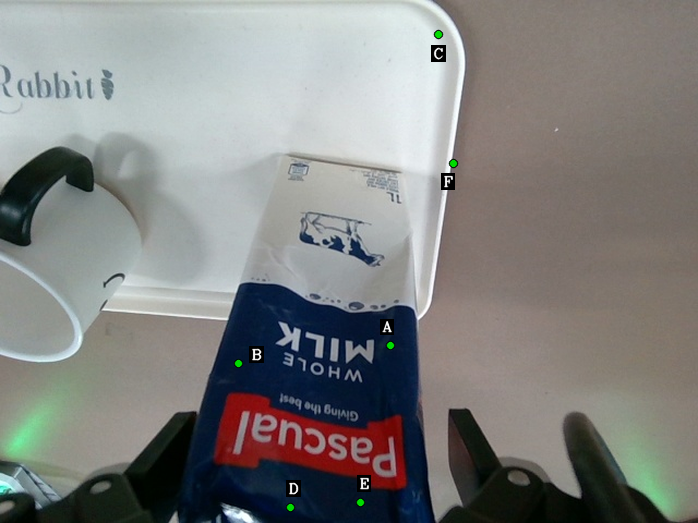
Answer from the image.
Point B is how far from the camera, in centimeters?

About 13.9 centimeters.

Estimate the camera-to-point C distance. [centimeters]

About 20.2 centimeters.

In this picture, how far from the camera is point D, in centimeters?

About 11.0 centimeters.

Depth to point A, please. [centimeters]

About 15.5 centimeters.

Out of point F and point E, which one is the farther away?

Point F.

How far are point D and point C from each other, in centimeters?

About 20.6 centimeters.

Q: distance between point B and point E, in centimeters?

About 5.7 centimeters.

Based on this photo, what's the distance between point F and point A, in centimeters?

About 13.6 centimeters.

